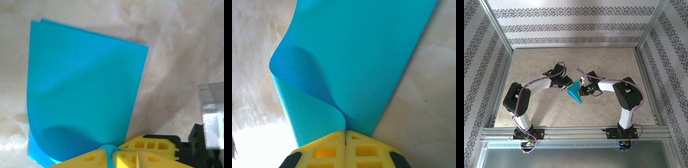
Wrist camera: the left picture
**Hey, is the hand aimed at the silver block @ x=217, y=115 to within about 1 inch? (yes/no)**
No.

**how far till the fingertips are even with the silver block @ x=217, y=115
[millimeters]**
29 millimeters.

